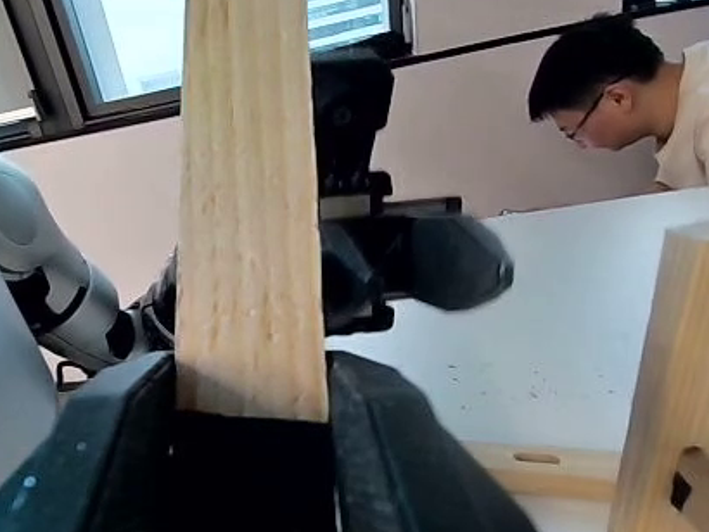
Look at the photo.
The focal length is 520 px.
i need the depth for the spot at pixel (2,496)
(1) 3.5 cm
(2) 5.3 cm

(2) 5.3 cm

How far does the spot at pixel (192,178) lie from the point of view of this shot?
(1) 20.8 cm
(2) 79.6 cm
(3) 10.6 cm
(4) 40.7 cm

(3) 10.6 cm

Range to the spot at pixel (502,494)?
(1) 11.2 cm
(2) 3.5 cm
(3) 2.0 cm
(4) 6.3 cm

(4) 6.3 cm

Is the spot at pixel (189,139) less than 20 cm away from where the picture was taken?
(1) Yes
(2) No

(1) Yes

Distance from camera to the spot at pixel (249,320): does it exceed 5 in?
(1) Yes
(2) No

(2) No

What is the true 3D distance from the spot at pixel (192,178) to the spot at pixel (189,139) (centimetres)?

1.2 cm

